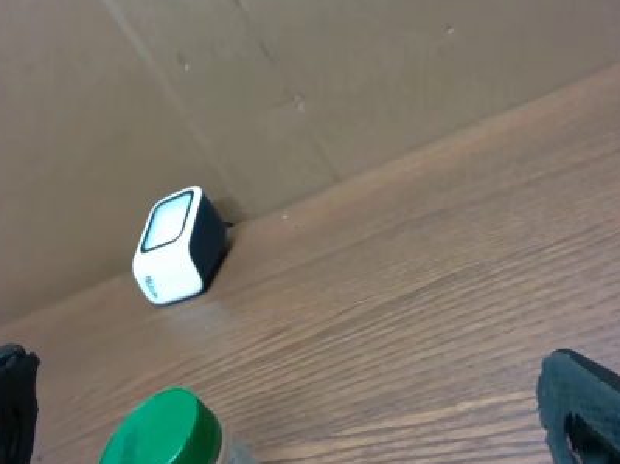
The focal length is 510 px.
Along the tool axis, the round green lid near (168, 436) sits beyond the tool tip by 0.118 m.
With respect to the gripper tips, the lateral displacement of the round green lid near (168, 436) is 0.072 m left.
